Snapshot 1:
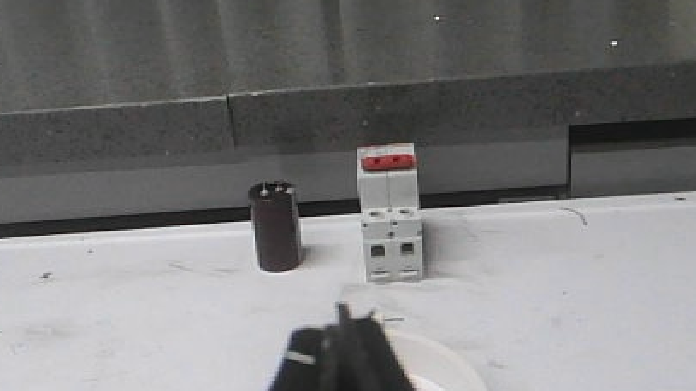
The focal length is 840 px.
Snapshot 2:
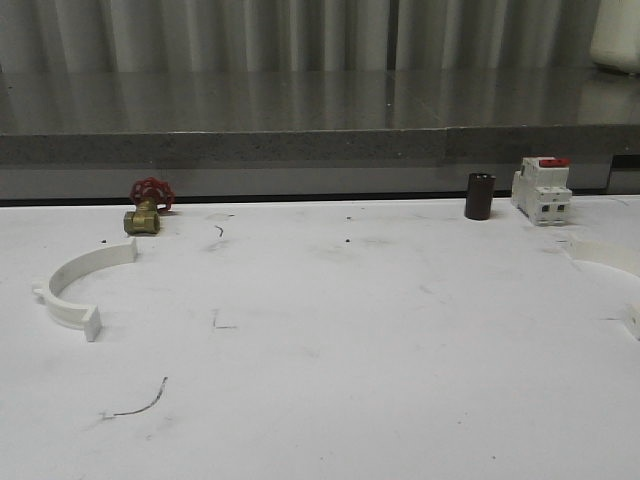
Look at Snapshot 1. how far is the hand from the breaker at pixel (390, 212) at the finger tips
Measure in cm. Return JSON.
{"result_cm": 38.6}
